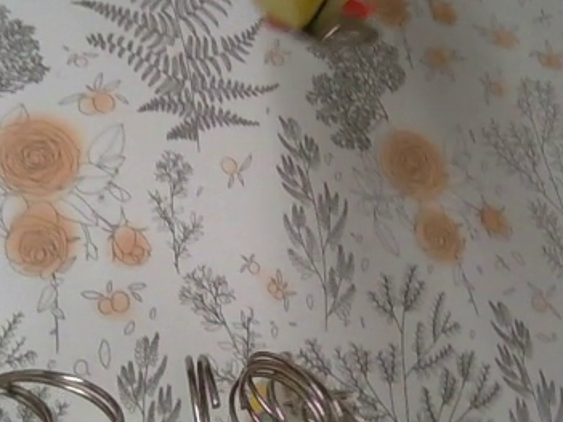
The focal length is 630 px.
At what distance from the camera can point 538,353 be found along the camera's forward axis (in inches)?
13.00

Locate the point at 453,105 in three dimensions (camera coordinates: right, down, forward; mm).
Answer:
(97, -60, 379)

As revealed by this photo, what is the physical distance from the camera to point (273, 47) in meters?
0.346

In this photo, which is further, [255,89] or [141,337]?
[255,89]

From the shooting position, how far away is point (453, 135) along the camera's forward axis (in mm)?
369

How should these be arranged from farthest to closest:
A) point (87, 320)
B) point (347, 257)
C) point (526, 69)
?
point (526, 69) > point (347, 257) > point (87, 320)

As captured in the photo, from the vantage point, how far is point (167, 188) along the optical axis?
0.288 m

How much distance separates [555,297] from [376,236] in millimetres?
108

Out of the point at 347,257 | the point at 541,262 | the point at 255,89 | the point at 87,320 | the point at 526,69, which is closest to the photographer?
the point at 87,320

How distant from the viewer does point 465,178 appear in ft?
1.179

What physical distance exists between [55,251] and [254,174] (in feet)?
0.339

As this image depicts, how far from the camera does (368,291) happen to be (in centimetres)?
30.7

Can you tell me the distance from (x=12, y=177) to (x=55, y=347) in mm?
78

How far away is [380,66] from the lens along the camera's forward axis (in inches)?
14.58

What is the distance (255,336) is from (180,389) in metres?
0.042

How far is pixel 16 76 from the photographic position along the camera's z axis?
282 mm

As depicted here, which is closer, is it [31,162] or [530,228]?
[31,162]

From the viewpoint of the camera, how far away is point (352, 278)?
1.006 feet

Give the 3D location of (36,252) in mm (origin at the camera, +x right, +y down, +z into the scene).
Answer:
(-103, 17, 253)

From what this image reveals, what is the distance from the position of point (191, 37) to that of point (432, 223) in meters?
0.158

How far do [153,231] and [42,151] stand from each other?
6.1cm

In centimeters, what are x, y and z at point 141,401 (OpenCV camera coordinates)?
(-5.6, 7.7, 24.6)

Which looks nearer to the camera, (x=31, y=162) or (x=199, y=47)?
(x=31, y=162)
